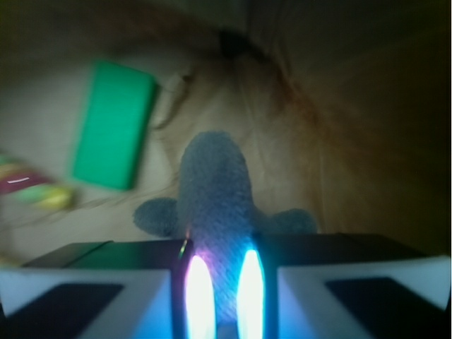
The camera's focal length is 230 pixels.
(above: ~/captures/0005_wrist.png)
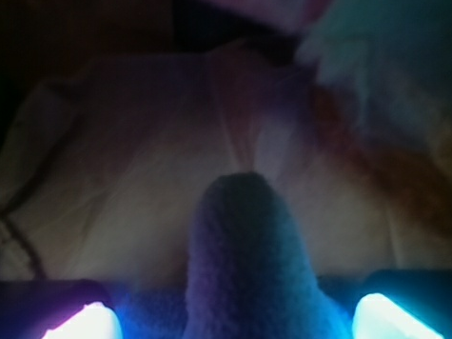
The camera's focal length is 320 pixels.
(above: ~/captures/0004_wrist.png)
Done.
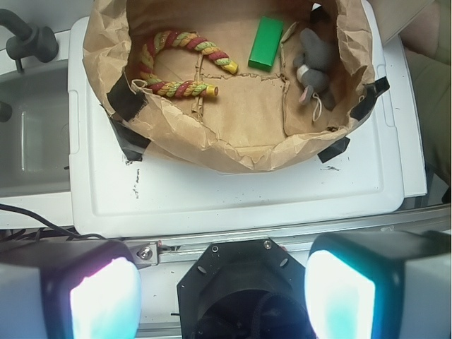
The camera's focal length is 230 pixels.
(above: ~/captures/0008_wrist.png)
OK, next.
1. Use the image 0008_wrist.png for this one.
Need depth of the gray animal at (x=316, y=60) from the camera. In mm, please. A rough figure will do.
251
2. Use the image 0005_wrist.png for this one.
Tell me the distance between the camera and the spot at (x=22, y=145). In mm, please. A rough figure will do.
119
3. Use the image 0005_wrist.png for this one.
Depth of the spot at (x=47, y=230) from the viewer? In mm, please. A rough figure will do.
123
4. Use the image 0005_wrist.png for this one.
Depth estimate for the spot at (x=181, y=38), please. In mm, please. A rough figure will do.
123
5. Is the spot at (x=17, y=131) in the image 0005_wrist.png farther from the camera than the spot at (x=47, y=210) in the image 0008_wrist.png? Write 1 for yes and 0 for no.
0
